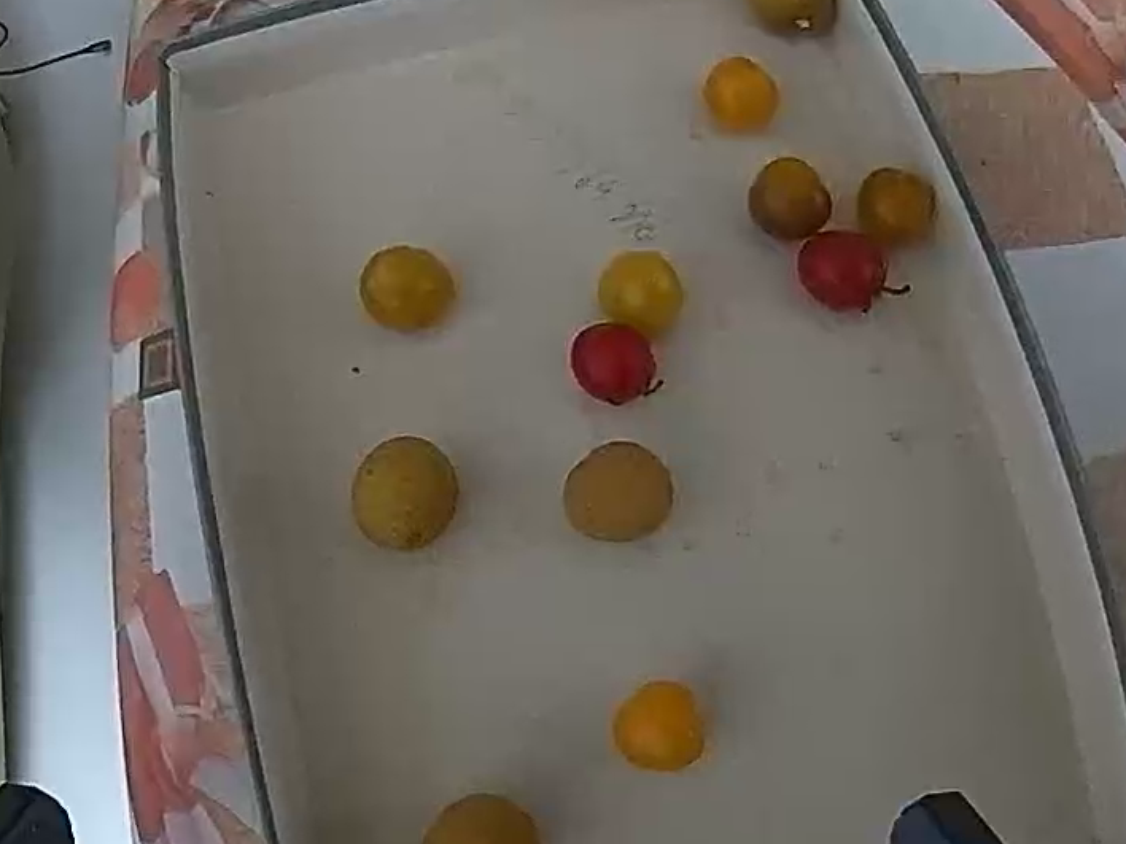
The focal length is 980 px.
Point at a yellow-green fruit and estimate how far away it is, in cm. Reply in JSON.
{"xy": [407, 483], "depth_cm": 23.4}
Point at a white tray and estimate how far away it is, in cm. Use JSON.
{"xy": [877, 592], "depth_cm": 23.9}
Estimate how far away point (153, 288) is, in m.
0.284
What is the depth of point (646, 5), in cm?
28.0
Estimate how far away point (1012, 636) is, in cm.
23.3
